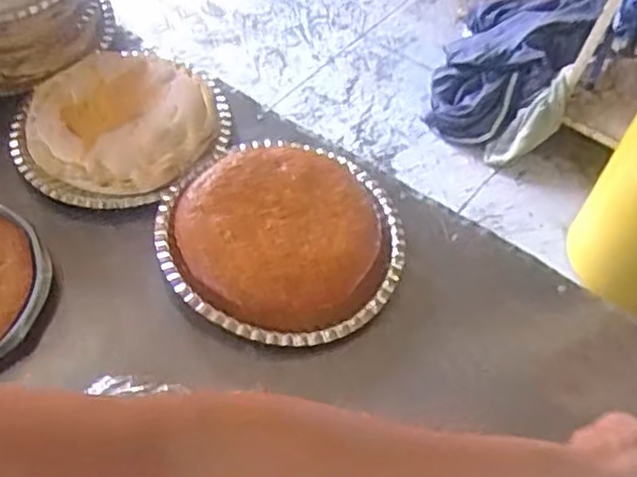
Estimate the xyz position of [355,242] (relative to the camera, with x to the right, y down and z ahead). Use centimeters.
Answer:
(2.9, 0.5, 62.8)

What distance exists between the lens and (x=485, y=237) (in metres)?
0.672

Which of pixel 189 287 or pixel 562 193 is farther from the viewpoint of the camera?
pixel 562 193

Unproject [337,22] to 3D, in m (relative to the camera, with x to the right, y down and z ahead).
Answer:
(0.044, -0.667, 2.274)

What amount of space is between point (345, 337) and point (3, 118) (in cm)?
46.5

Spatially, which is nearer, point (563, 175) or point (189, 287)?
point (189, 287)

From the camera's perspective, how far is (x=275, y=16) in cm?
223.4

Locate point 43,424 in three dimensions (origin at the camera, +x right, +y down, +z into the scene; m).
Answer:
(-0.110, 0.075, 0.263)

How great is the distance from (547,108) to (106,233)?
1472 millimetres

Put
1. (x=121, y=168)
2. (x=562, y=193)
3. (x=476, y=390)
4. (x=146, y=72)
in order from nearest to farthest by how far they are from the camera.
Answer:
(x=476, y=390), (x=121, y=168), (x=146, y=72), (x=562, y=193)

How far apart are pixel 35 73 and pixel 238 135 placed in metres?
0.240

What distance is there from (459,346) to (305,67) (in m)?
1.647

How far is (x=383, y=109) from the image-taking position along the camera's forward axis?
205.7cm

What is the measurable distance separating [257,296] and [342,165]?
17.5 centimetres

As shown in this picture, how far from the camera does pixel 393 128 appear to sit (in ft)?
6.599

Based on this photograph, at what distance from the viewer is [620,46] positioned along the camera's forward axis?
1.755 m

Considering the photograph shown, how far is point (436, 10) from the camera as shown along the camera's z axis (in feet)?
7.497

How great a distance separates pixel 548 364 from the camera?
23.45 inches

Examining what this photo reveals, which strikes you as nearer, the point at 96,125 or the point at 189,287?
the point at 189,287

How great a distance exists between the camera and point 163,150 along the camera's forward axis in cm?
65.4

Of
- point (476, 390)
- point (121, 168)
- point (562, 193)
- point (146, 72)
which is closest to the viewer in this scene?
point (476, 390)

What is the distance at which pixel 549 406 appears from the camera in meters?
0.580

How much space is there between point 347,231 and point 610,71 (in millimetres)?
1517
